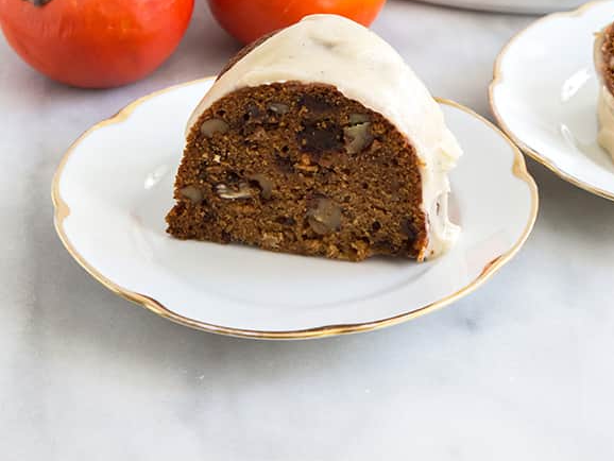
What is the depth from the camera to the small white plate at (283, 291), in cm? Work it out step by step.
Opposite edges: (51, 182), (534, 228)
True size across the view ≈ 16.9 cm
Apparent size = √((534 - 51)² + (228 - 182)²) = 485 px
Focal length ≈ 2030 px
Depth = focal length × true size / apparent size = 2030 × 16.9 / 485 = 70.7 cm
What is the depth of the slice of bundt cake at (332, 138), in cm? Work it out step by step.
Opposite edges: (182, 151), (461, 151)
True size across the view ≈ 9.7 cm
Apparent size = 461 - 182 = 279 px
Depth = focal length × true size / apparent size = 2030 × 9.7 / 279 = 70.6 cm
